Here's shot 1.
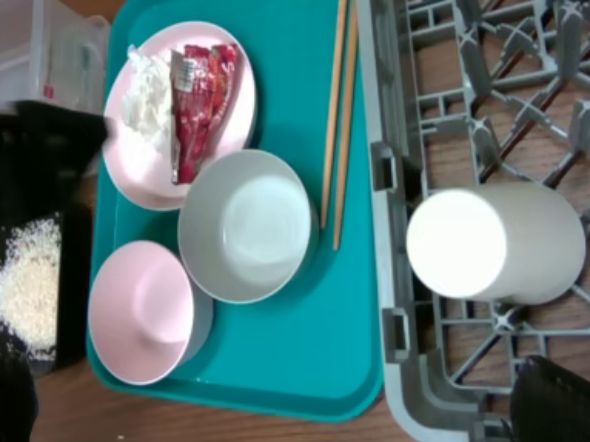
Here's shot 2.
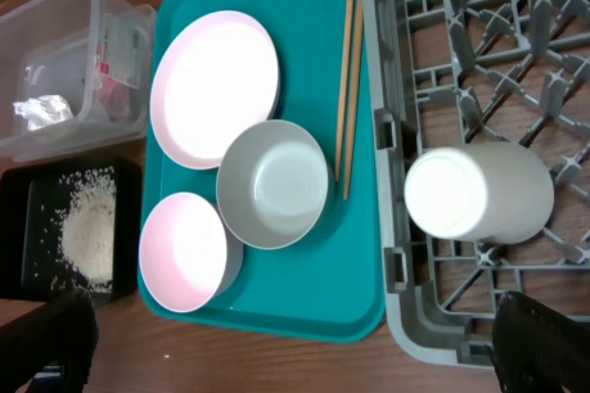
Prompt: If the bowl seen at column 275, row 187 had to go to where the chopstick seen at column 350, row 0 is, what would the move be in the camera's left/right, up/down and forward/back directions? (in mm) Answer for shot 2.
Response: 76 mm to the right, 189 mm up, 11 mm back

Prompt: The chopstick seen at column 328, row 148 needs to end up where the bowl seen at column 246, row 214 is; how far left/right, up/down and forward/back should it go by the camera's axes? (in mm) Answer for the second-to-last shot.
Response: 68 mm to the left, 55 mm down, 27 mm forward

